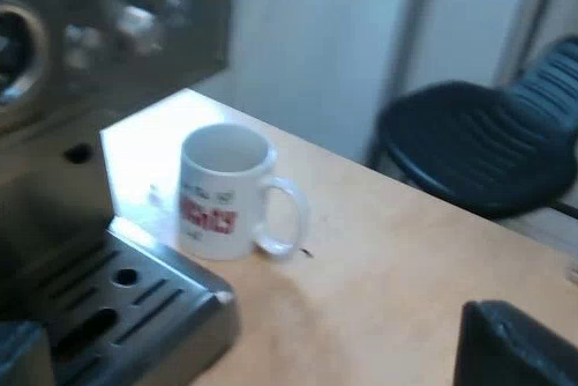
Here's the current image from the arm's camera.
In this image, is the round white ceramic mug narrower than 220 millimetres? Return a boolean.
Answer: True
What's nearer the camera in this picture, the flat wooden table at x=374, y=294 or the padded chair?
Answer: The flat wooden table.
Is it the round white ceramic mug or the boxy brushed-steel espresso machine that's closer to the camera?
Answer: The boxy brushed-steel espresso machine.
